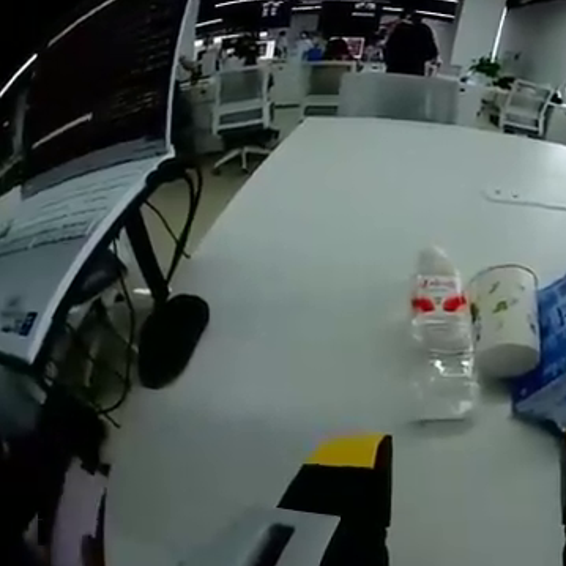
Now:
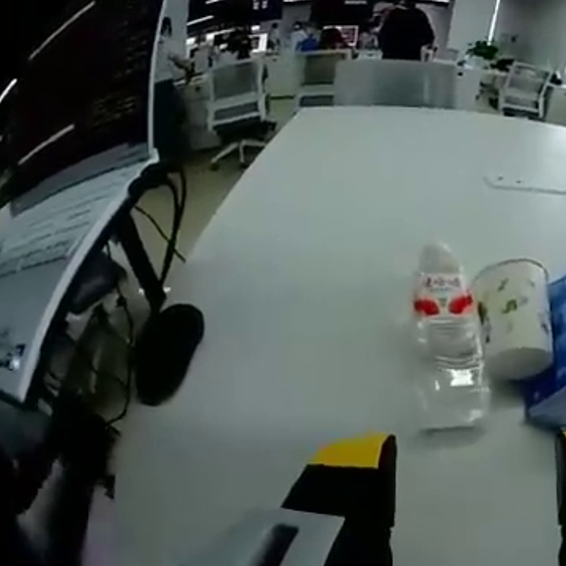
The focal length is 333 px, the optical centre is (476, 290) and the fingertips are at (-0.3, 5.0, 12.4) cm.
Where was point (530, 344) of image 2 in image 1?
[518, 341]
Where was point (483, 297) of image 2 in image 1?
[476, 298]
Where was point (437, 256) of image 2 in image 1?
[433, 260]
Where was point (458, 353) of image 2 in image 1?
[450, 348]
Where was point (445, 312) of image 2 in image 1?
[440, 310]
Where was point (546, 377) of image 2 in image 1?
[533, 375]
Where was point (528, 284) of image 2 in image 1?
[518, 288]
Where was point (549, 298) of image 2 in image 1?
[538, 302]
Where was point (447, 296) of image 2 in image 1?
[443, 295]
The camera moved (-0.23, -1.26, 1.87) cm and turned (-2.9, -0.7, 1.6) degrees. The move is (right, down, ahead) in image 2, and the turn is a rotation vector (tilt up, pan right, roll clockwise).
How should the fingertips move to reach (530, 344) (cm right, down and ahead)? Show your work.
Same point in image 1: (518, 341)
Lens distortion: small
Without the rotation = (518, 341) rotated by (2.9, 0.7, -1.6) degrees = (523, 323)
Parallax in y = 323 - 344 = -21 px
Pixels from centre = 323 - 290 = 33 px
Depth = (focal length * move down - pixels from centre * move ahead) / parallax = (333 * (-1.26) - 33 * 1.87) / (-21) = (-419.58 - 61.71) / (-21) = -481.29 / (-21) = 22.9 cm
Right of the camera = (x - centre x) * depth / focal length = (530 - 476) * 22.9 / 333 = 3.7 cm
Down from the camera = (y - centre y) * depth / focal length = (344 - 290) * 22.9 / 333 = 3.7 cm
From the fingertips = (right, down, depth) - fingertips = (3.7, 3.7, 22.9) - (-0.3, 5.0, 12.4) = (4.0, -1.3, 10.5) cm
Between the fingers? no
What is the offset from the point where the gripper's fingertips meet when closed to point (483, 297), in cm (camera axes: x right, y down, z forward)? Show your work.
Same point in image 1: (476, 298)
Lens distortion: small
Without the rotation = (476, 298) rotated by (2.9, 0.7, -1.6) degrees = (480, 281)
Parallax in y = 281 - 297 = -16 px
Pixels from centre = 281 - 290 = -9 px
Depth = (focal length * move down - pixels from centre * move ahead) / parallax = (333 * (-1.26) - (-9) * 1.87) / (-16) = (-419.58 - (-16.83)) / (-16) = -402.75 / (-16) = 25.2 cm
Right of the camera = (x - centre x) * depth / focal length = (483 - 476) * 25.2 / 333 = 0.5 cm
Down from the camera = (y - centre y) * depth / focal length = (297 - 290) * 25.2 / 333 = 0.5 cm
From the fingertips = (right, down, depth) - fingertips = (0.5, 0.5, 25.2) - (-0.3, 5.0, 12.4) = (0.8, -4.5, 12.8) cm
Between the fingers? no
